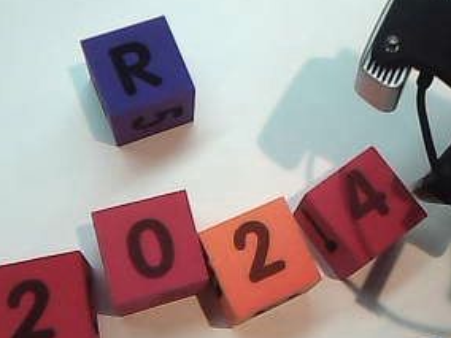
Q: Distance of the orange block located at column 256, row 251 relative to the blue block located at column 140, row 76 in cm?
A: 11.8
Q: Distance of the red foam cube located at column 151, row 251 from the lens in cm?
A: 37.4
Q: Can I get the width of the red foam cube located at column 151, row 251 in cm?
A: 4.9
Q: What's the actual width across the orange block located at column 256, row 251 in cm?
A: 5.2
